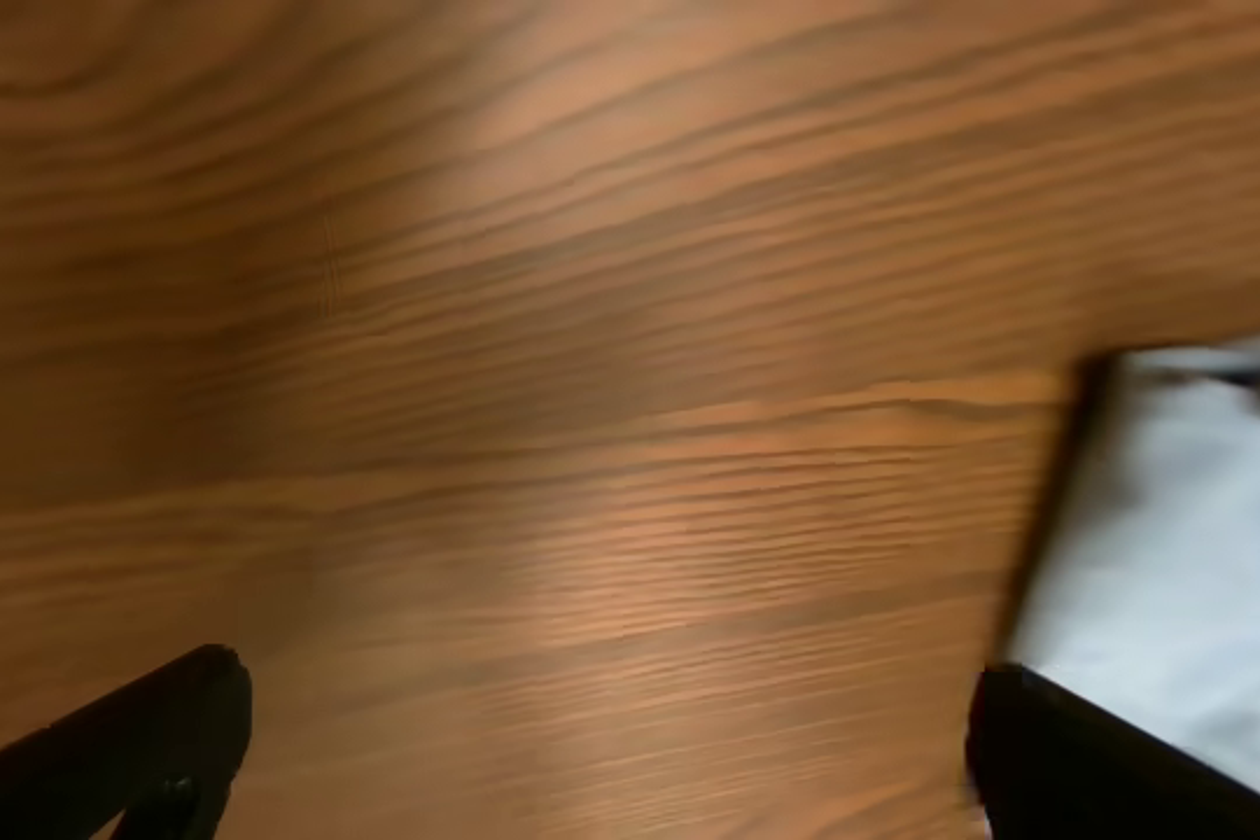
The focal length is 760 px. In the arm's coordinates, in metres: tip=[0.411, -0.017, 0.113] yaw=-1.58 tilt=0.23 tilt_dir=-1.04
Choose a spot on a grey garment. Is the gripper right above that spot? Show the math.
Grey garment: pixel (1188, 617)
Spot straight below the gripper: (523, 401)
Gap right in the picture ≈ 0.238 m
Gap up in the picture ≈ -0.093 m
Picture right, in the arm's axes = (cos(yaw), sin(yaw)) = (cos(-1.58), sin(-1.58)) = (-0.009, -1.000)
Picture up, in the arm's axes = (-sin(yaw), cos(yaw)) = (1.000, -0.009)
Move = gap right × picture right + gap up × picture up = 0.238 × (-0.009, -1.000) + (-0.093) × (1.000, -0.009) = (-0.095, -0.237) m
New position = tip + move = (0.411, -0.017) + (-0.095, -0.237) = (0.316, -0.254) m
Distance to move = √((-0.095)² + (-0.237)²) = 0.255 m
Lined up (within 0.02 m)? 0.255 ≥ 0.02, so no
